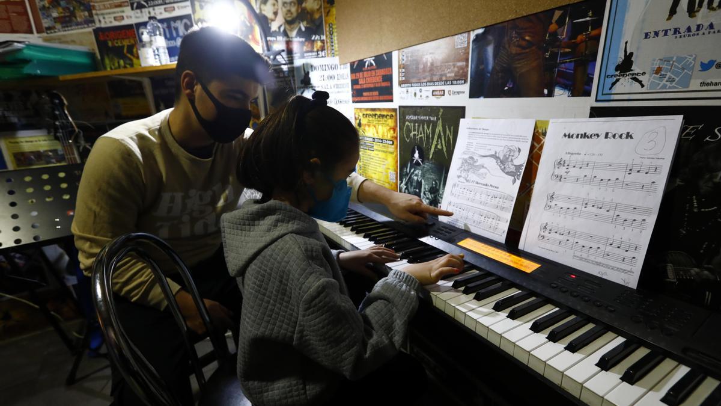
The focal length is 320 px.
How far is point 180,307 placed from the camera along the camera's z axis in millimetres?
1009

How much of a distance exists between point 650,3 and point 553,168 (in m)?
0.39

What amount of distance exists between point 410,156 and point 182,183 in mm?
916

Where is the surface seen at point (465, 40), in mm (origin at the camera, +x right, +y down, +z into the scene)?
(349, -540, 1076)

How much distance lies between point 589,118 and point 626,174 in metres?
0.18

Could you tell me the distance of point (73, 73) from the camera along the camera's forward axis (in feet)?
6.14

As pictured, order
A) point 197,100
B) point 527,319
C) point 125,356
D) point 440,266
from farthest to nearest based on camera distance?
point 197,100 > point 440,266 > point 527,319 > point 125,356

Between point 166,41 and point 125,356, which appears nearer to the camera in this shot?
point 125,356

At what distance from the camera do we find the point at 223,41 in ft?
3.60

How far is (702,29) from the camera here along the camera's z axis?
64 centimetres

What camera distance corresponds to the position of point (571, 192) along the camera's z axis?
809mm

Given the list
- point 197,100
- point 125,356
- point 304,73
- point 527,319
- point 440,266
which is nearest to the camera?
point 125,356

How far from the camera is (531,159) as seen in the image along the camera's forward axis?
95 centimetres

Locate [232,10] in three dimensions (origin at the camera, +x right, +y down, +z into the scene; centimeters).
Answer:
(-75, -113, 189)

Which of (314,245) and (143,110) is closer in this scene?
(314,245)

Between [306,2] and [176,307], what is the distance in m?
1.59

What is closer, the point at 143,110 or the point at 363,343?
the point at 363,343

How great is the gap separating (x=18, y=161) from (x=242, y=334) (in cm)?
233

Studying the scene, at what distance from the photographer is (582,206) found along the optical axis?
78cm

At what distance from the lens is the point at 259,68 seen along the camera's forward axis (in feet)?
3.95

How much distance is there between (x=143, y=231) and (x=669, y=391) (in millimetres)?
1456

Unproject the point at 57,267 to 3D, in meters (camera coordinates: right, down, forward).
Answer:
(-1.93, 0.41, 2.07)

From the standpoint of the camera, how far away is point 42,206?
4.53 ft
